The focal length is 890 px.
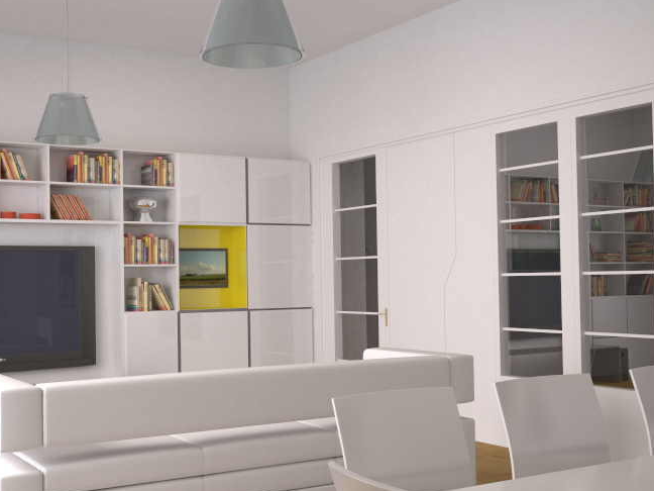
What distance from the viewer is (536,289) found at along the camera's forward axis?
6.66 m

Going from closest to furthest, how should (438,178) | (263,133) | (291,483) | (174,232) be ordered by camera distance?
1. (291,483)
2. (438,178)
3. (174,232)
4. (263,133)

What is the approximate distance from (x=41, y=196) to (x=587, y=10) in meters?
4.64

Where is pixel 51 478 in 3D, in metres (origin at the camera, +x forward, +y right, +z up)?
(3.68, -1.16, -0.98)

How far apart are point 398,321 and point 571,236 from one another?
6.64 ft

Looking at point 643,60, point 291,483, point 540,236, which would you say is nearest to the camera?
point 291,483

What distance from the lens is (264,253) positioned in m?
8.71

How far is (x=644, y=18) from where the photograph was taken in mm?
5887

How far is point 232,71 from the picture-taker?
9.04 metres

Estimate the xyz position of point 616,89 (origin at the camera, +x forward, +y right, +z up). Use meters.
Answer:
(6.01, 1.88, 1.02)

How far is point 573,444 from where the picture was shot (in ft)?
10.5

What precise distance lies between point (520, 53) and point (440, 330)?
7.50ft

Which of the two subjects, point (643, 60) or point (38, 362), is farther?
point (38, 362)

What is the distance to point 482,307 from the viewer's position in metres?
7.05

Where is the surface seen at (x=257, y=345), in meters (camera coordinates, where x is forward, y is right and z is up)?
(8.62, -0.67, -0.96)

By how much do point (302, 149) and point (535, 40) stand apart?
315 centimetres

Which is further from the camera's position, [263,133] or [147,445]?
[263,133]

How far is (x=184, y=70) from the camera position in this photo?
8731mm

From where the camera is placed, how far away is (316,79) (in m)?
9.00

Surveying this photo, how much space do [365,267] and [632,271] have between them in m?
4.02

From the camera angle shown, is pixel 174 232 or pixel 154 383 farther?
pixel 174 232

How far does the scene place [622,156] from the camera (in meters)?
6.07

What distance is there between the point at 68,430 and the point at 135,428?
0.31m
